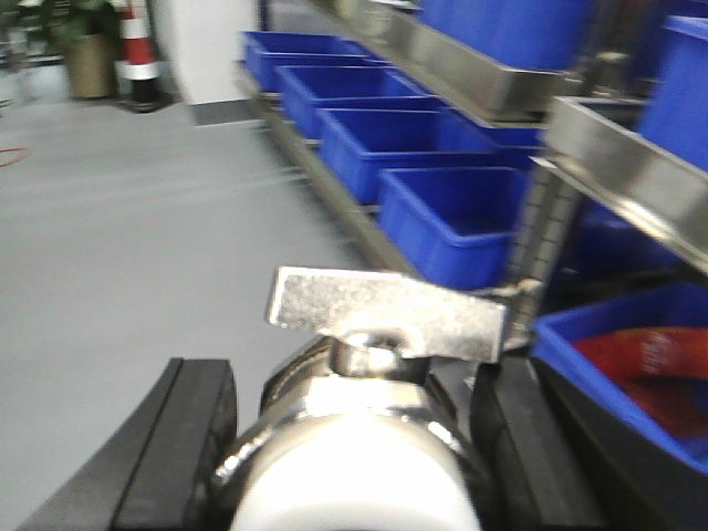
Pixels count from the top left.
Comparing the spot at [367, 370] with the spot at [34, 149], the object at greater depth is the spot at [34, 149].
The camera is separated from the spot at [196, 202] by 7.1 ft.
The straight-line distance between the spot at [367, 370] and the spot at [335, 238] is 6.3 ft.
